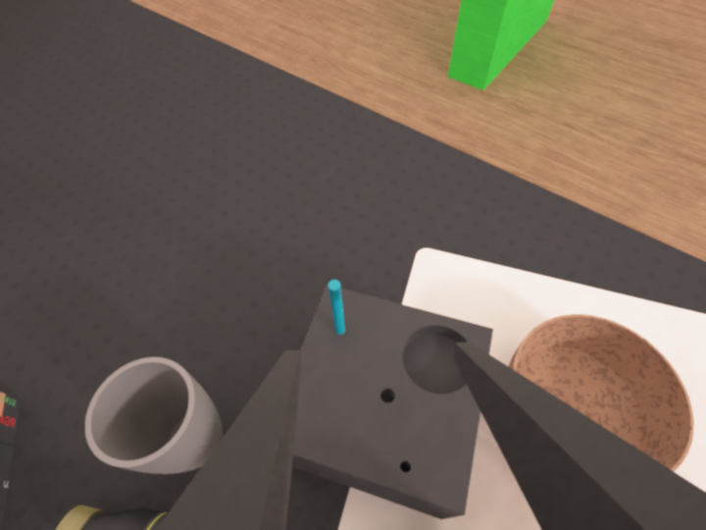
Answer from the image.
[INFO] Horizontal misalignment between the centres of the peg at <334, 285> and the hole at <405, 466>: 8.6 centimeters
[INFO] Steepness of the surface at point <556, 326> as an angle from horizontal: 87°
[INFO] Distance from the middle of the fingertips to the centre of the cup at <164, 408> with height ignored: 12.8 centimeters
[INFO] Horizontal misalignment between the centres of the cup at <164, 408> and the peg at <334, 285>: 11.9 centimeters
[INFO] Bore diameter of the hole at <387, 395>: 0.9 centimeters
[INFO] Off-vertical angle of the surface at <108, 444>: 1°
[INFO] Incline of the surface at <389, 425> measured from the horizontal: 0°
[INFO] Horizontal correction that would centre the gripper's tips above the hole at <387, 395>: 1.0 centimeters
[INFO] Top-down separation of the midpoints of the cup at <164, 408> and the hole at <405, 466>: 14.7 centimeters
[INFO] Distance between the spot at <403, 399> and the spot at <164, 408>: 16.9 centimeters
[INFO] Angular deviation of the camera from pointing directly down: 32°
